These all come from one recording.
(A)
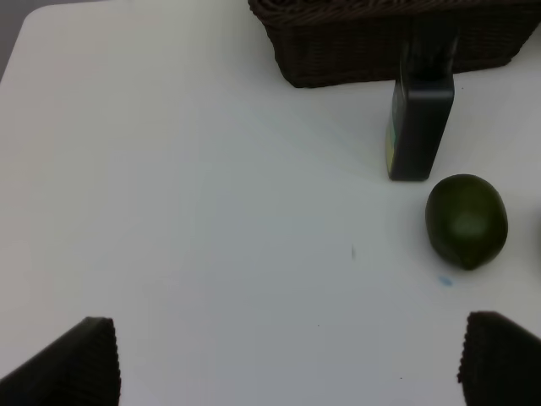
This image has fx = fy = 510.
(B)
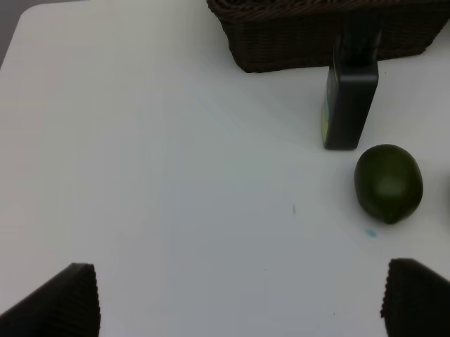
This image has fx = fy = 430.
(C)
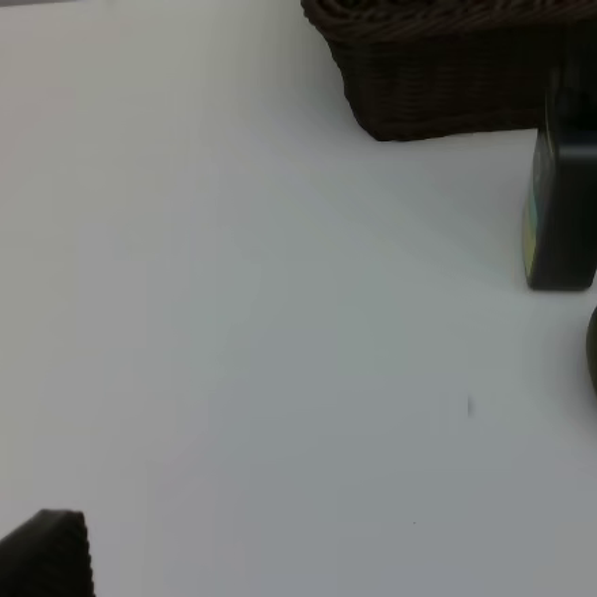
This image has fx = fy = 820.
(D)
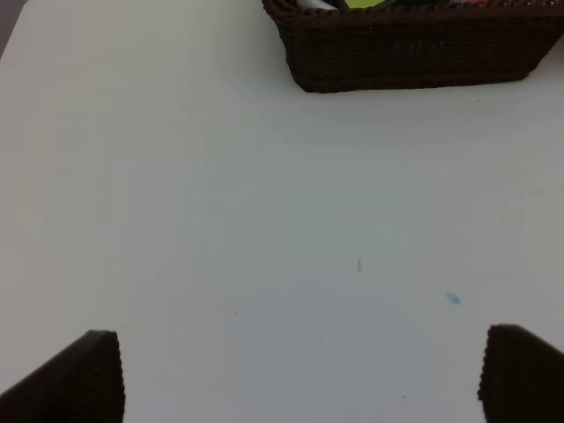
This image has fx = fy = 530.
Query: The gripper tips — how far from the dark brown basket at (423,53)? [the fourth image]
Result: approximately 43.7 centimetres
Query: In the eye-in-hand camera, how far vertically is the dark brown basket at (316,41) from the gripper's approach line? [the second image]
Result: 2.1 centimetres up
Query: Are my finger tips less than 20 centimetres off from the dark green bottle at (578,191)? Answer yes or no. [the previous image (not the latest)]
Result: no
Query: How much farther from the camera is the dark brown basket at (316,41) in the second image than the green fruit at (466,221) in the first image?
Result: 10.8 centimetres
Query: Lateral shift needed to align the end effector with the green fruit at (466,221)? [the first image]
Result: 13.4 centimetres to the right
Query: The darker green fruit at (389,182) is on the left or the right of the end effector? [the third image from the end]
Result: right
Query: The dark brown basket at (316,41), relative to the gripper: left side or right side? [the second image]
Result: right
